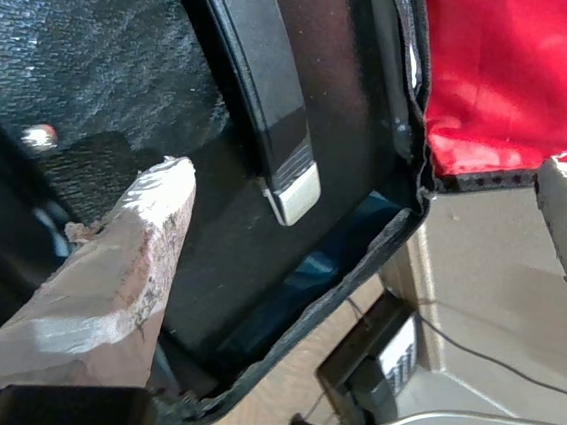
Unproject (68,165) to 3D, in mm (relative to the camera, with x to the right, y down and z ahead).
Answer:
(-73, -16, 163)

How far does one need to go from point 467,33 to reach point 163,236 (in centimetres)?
20.9

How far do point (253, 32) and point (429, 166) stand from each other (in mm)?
151

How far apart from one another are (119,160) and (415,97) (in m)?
0.173

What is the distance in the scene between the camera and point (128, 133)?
172 millimetres

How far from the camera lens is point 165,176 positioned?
111 mm

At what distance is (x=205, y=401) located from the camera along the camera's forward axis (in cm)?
21.1

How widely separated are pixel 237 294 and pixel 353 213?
88 mm

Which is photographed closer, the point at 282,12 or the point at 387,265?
the point at 282,12

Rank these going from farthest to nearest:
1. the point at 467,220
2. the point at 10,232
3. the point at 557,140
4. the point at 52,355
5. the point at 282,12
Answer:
1. the point at 467,220
2. the point at 557,140
3. the point at 282,12
4. the point at 10,232
5. the point at 52,355

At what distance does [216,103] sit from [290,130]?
3.6 centimetres

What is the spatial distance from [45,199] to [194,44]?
0.078 meters

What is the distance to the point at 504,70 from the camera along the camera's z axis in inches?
9.16

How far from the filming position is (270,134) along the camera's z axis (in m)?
0.198

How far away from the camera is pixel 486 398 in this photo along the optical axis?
710mm

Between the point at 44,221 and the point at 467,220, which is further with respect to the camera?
the point at 467,220

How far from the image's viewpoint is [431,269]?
1.820ft

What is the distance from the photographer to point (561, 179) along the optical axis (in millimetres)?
100

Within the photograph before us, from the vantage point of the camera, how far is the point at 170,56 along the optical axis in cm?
17.2

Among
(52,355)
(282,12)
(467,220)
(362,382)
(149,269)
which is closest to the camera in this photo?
(52,355)

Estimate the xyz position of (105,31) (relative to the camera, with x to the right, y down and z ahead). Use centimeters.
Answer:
(-5.8, -6.0, 15.4)

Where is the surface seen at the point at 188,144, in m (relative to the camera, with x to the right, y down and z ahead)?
(-0.039, -0.028, 0.191)

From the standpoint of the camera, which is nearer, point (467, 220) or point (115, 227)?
point (115, 227)
